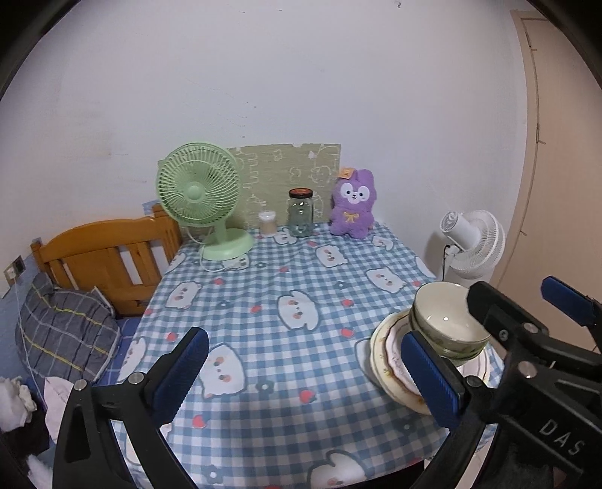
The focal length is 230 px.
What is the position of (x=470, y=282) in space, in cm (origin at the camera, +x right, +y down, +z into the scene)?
(103.0, 12.2, 115.2)

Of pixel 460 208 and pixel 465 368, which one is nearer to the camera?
pixel 465 368

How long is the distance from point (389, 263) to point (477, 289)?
521mm

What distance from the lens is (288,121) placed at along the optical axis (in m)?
0.61

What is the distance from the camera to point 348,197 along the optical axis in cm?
68.0

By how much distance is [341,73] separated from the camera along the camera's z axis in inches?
21.07

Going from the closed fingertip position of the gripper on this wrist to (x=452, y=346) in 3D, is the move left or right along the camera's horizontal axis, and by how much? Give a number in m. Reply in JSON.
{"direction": "right", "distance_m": 0.172}

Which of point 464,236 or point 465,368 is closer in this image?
point 465,368

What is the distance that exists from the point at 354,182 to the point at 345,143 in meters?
0.14

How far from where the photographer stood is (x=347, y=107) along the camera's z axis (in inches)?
23.78

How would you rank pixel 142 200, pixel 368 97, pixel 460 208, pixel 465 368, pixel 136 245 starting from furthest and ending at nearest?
pixel 460 208 > pixel 136 245 > pixel 142 200 > pixel 368 97 > pixel 465 368

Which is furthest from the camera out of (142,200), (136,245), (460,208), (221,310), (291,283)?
(460,208)

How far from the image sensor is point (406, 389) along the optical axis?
0.815ft

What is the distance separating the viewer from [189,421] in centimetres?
24.6

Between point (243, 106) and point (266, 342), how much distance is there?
0.64m

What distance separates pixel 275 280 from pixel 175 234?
433 mm

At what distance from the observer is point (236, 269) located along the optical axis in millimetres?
576

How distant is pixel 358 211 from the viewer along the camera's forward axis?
0.68 metres

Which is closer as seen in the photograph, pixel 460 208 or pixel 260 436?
pixel 260 436

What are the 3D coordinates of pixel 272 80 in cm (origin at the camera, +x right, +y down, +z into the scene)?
(-9.1, -54.3, 52.7)

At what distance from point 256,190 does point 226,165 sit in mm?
253

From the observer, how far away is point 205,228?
2.441 ft

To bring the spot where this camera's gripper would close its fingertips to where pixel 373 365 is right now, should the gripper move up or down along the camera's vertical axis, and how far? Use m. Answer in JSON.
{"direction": "down", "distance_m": 0.112}

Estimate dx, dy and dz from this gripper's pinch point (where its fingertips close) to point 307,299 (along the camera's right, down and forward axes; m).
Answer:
(0.009, 0.042, 0.351)

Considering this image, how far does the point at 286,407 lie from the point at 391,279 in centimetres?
38.3

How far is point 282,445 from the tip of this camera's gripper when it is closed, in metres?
0.23

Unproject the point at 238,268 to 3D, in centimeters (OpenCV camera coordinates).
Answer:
(-16.7, 1.5, 57.9)
